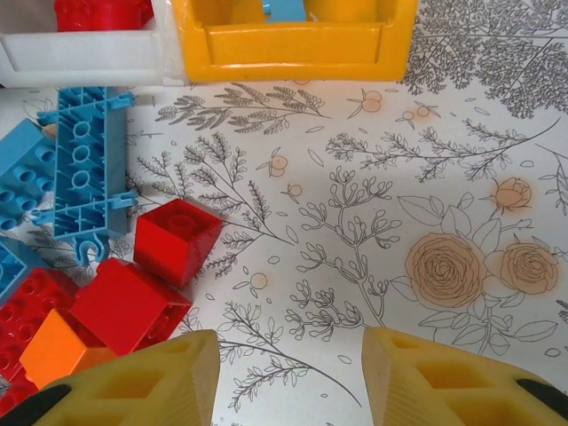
Which direction in the camera image, right or left, would you advise sending the gripper so it ends up nearer the orange brick @ (64, 348)?
A) right
B) left
Answer:
B
Is the blue brick @ (19, 259) farther from the right or left edge of the photo?
A) right
B) left
Answer:
A
With the camera's leftward direction counted as positive, is the sideways correction the gripper needs to line up with the long blue lego @ (87, 215) positive or negative?
A) positive
B) negative
Answer:
A
Which side should I shove the long blue lego @ (87, 215) from, right or left, so it slides out of the frame across the closer side edge?
A) right
B) left
Answer:
A
Sharing only one half of the picture, left or right, which half would mostly leave out the blue brick @ (19, 259)?
A) left
B) right
Answer:
B
